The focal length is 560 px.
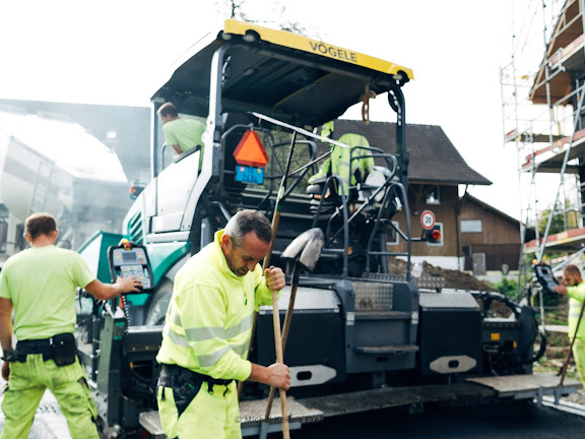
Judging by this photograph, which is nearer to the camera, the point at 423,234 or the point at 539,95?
the point at 423,234

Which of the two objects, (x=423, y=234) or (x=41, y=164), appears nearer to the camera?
(x=423, y=234)

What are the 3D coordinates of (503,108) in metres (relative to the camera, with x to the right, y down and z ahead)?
(5.79, -3.06, 15.38)

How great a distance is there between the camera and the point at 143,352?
12.2 feet

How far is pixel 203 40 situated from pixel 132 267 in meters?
1.90

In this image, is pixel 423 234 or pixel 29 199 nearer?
pixel 423 234

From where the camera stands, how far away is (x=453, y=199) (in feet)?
87.7

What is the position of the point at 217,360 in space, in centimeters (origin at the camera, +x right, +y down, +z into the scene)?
(-31, 59, 232)

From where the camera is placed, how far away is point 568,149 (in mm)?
12302

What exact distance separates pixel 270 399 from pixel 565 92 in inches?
597

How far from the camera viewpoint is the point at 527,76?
586 inches

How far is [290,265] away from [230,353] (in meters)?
2.36

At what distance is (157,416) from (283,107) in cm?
375

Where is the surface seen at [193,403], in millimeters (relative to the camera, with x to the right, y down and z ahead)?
(-435, 809, 2441)

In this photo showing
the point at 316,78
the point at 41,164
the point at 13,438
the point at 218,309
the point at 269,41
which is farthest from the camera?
the point at 41,164

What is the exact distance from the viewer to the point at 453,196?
87.7 ft

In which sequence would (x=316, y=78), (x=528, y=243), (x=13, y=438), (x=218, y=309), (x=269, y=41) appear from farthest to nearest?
(x=528, y=243), (x=316, y=78), (x=269, y=41), (x=13, y=438), (x=218, y=309)

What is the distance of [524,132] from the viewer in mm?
14818

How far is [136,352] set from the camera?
3688mm

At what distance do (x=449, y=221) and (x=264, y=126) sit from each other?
2174 centimetres

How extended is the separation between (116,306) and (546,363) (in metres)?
7.37

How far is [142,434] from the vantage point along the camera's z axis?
3.59 metres

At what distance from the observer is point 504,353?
518 centimetres
